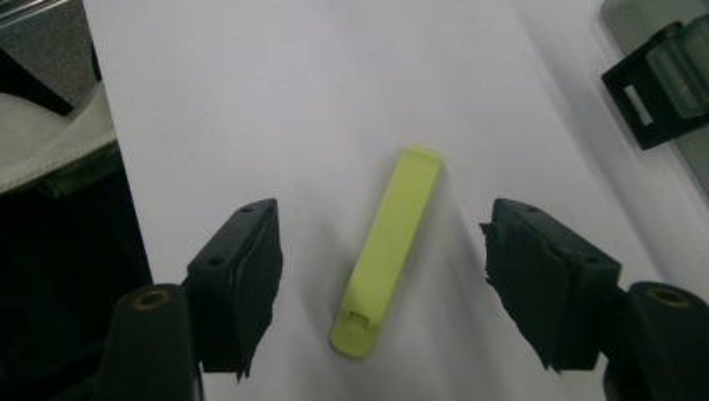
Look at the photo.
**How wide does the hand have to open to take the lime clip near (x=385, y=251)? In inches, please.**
~0.5 in

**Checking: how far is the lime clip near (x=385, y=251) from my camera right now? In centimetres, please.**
~10.9 cm

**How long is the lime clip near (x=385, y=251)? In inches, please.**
~2.7 in

